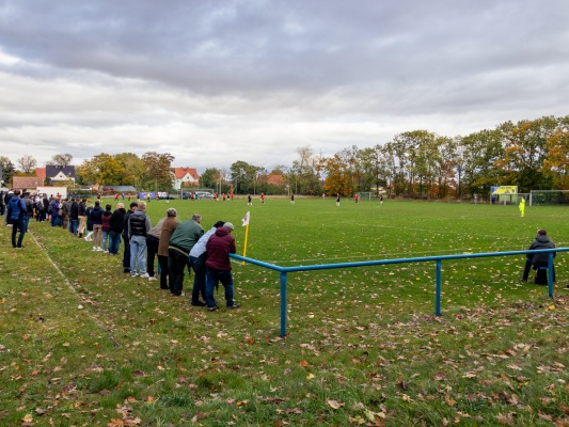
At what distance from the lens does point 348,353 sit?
6.72 metres

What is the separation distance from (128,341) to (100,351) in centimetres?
61

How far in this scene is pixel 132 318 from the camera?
28.9ft

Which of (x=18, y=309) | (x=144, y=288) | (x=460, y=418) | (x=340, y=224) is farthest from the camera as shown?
(x=340, y=224)

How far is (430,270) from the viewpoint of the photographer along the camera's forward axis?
13.3 m

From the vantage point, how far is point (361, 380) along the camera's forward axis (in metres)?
5.63

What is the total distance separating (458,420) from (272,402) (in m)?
1.88

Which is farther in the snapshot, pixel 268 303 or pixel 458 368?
pixel 268 303

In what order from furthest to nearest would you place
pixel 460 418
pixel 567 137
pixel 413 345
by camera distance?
pixel 567 137
pixel 413 345
pixel 460 418

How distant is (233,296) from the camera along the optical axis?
32.9 feet

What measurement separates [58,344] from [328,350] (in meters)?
4.12

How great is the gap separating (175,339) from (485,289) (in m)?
7.62

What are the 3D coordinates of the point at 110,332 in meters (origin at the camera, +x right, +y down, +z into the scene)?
(-2.94, 2.01, 7.76)

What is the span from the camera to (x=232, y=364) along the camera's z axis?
255 inches

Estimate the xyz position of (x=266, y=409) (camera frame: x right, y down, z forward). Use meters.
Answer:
(-0.19, 2.06, 4.86)

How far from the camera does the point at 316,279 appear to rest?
12.3 m

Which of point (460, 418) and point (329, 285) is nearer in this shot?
point (460, 418)

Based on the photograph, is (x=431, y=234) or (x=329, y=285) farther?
(x=431, y=234)

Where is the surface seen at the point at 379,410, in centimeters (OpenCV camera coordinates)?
(96, 200, 472)

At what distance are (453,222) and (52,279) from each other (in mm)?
25647

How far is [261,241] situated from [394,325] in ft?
40.8

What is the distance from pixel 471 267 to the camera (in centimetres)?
1390

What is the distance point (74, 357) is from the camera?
21.5 ft
